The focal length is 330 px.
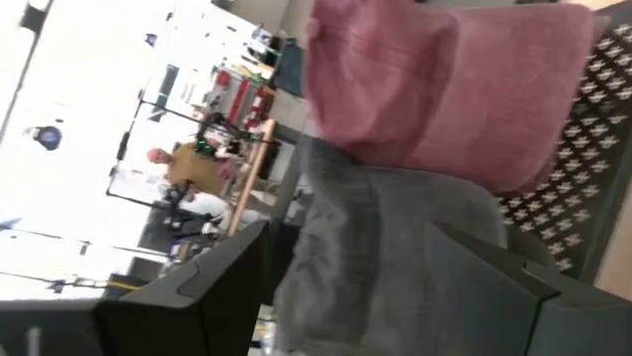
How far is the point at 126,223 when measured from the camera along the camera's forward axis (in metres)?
3.436

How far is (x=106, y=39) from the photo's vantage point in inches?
134.65

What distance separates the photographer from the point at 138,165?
3.458 m

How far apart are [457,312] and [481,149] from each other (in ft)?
0.520

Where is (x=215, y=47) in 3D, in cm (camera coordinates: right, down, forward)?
(-121.4, -157.8, 395.8)

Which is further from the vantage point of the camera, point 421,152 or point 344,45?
point 344,45

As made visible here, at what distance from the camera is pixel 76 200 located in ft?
10.744

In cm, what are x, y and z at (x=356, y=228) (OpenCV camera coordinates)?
(2.8, 3.6, 22.8)

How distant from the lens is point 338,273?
0.227 meters

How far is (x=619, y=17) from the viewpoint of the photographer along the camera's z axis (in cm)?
21.8

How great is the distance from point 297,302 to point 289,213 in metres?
2.576

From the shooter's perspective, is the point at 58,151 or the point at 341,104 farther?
the point at 58,151

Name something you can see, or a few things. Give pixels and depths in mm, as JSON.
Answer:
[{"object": "maroon hat", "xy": [439, 86], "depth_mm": 224}, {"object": "grey hat", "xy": [358, 246], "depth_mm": 223}]

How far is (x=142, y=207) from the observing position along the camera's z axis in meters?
3.507

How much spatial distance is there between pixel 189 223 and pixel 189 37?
2167 millimetres

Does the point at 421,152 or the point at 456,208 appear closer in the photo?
the point at 456,208

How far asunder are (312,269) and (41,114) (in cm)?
401.8

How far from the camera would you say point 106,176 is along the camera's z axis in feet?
11.147
